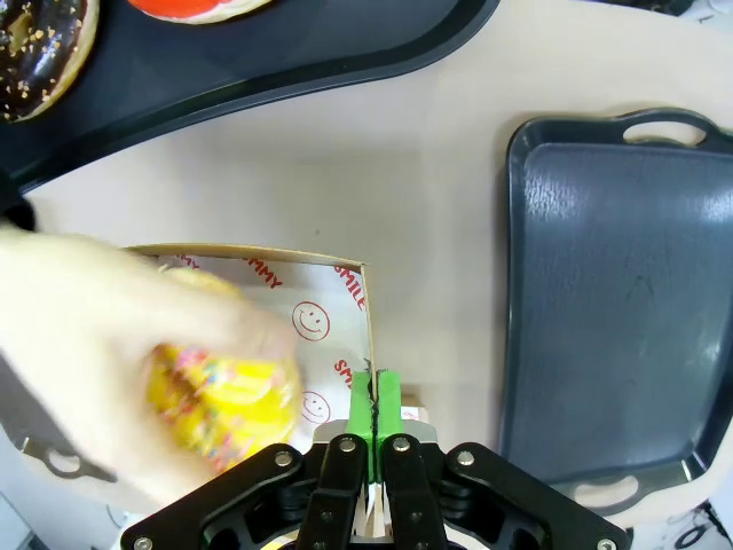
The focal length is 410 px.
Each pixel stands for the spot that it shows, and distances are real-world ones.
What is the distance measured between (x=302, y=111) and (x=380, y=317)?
0.593 feet

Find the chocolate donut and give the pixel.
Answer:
[34, 47]

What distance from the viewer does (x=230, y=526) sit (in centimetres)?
8.1

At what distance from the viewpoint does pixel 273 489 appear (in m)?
0.091

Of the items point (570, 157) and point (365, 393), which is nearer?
point (365, 393)

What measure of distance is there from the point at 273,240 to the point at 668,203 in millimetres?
340

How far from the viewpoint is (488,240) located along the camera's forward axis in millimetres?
319

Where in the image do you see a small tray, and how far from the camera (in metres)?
(288, 59), 0.285 metres

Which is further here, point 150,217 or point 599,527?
point 150,217

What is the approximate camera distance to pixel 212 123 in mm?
310

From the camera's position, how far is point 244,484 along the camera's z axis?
3.47 inches

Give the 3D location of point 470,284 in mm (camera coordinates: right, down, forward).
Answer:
(84, 0, 333)

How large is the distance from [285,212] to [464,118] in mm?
159

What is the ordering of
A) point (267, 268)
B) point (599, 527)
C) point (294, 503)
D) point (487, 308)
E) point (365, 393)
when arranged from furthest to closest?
point (487, 308), point (267, 268), point (365, 393), point (294, 503), point (599, 527)

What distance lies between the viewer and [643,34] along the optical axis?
242 mm

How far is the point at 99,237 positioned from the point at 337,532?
1.320ft

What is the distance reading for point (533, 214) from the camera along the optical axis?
11.91 inches

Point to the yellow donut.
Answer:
[223, 395]

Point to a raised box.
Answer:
(333, 303)

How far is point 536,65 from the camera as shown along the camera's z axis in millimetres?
267

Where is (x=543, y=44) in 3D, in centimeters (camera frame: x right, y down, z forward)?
(13.4, -18.4, 26.0)
